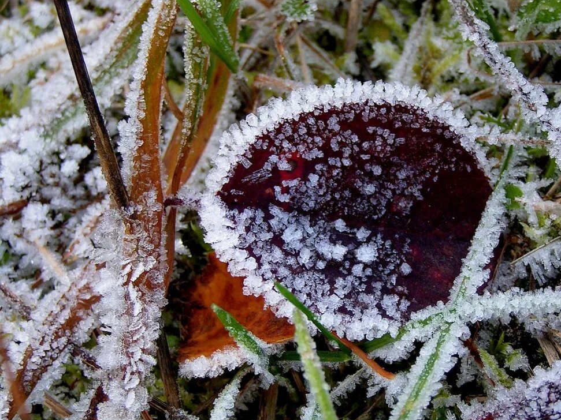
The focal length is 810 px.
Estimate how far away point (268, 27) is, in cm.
15.8
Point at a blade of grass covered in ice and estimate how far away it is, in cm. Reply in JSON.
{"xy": [439, 342], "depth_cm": 12.3}
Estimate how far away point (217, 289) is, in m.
0.13
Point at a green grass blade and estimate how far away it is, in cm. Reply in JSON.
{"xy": [311, 317], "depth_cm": 11.8}
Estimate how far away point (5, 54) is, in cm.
16.4
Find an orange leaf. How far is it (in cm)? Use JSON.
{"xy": [231, 301], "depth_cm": 13.1}
